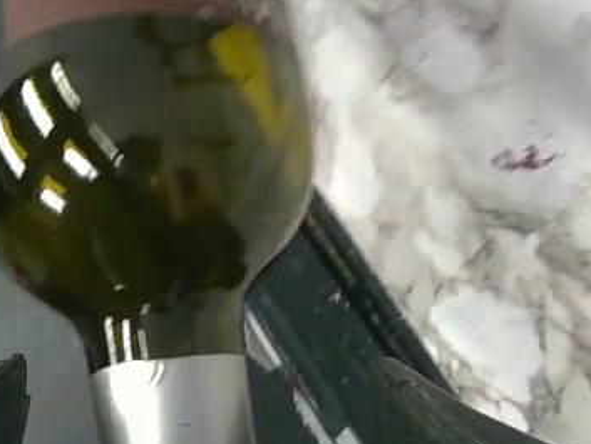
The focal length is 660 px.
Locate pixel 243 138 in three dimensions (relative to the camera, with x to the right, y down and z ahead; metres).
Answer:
(-0.009, -0.014, 0.116)

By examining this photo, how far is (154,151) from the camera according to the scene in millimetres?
108

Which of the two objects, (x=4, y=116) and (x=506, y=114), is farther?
(x=506, y=114)

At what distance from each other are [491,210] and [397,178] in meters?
0.049

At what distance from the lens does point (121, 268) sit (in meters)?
0.107

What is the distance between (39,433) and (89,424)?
0.102 meters

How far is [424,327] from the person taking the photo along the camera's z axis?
1.061ft

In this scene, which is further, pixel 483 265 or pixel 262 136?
pixel 483 265

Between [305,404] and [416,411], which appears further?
[305,404]

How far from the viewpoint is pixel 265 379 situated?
39.4 centimetres

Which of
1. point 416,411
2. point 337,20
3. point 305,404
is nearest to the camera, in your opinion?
point 416,411

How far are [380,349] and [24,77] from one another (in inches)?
10.39

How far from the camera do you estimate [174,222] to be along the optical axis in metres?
0.110

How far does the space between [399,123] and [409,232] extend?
5.2cm

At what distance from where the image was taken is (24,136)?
0.361 ft

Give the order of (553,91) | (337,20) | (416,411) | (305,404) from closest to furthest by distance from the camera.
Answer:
(416,411)
(553,91)
(337,20)
(305,404)

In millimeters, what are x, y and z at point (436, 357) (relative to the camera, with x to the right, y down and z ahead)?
(67, 66, 321)

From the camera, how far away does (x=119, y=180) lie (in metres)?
0.107

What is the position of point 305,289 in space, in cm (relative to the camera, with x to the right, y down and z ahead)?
(0.5, 3.8, 36.9)

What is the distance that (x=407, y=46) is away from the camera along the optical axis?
1.044ft

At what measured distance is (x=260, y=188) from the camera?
0.390 feet

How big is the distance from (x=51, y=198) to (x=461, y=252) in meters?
0.232

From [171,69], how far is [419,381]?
0.072 metres
